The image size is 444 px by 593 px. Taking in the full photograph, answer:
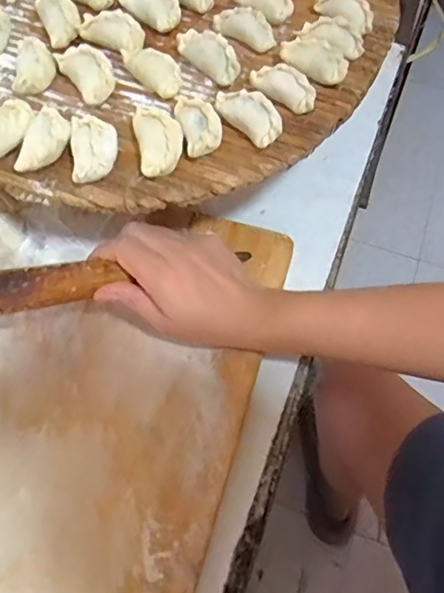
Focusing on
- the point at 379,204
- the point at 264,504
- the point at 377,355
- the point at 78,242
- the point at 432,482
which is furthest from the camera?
the point at 379,204

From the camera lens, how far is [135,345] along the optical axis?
1.442 ft

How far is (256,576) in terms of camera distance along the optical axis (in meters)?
1.00

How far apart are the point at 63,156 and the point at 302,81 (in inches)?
7.17

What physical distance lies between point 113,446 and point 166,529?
2.60 inches

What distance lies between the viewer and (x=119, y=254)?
39.7cm

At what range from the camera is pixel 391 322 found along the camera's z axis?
14.36 inches

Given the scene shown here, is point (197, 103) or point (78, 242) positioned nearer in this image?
point (197, 103)

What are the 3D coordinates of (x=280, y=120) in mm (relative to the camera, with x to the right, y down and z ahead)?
(43, -129, 374)

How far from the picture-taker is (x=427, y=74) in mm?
1387

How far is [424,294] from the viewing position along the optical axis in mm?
365

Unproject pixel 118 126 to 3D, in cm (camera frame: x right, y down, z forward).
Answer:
(-7.6, -13.1, 40.6)

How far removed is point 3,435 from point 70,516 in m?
0.08

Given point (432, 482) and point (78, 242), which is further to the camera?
point (432, 482)

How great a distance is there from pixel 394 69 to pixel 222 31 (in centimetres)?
24.9

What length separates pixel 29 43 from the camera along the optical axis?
428 millimetres

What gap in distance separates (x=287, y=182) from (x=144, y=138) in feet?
0.59

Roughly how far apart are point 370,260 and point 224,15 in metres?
0.88

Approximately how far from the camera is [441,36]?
4.147 feet

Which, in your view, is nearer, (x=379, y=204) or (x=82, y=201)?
(x=82, y=201)

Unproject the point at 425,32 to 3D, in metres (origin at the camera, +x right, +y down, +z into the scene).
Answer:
(0.531, -0.691, 1.265)

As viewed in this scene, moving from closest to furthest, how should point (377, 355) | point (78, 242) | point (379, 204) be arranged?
point (377, 355) → point (78, 242) → point (379, 204)

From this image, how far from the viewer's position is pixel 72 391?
429 mm
